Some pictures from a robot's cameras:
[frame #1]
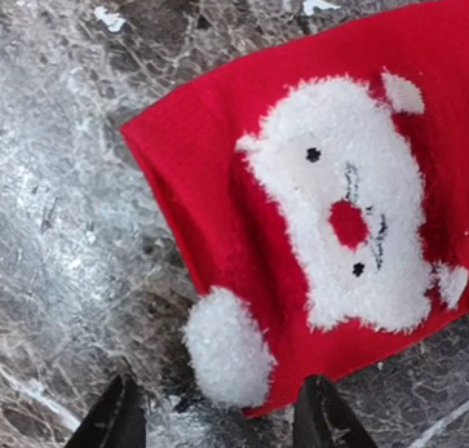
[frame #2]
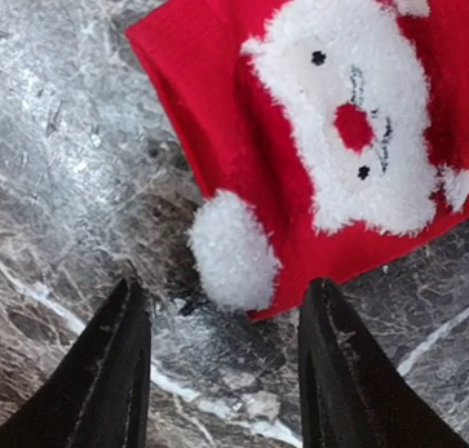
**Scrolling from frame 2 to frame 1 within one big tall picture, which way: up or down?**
up

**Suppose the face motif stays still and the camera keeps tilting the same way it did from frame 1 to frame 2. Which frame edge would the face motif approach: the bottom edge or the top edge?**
the top edge

